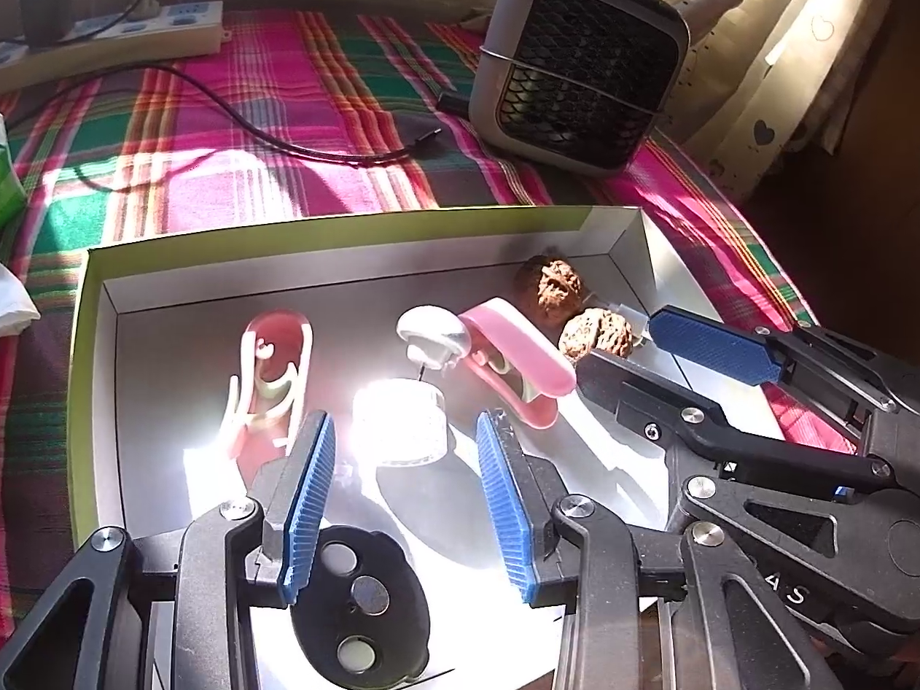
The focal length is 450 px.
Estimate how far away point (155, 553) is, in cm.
6.6
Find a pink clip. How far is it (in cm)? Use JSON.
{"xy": [507, 341], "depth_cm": 14.6}
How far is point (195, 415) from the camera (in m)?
0.129
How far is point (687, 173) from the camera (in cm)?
34.8
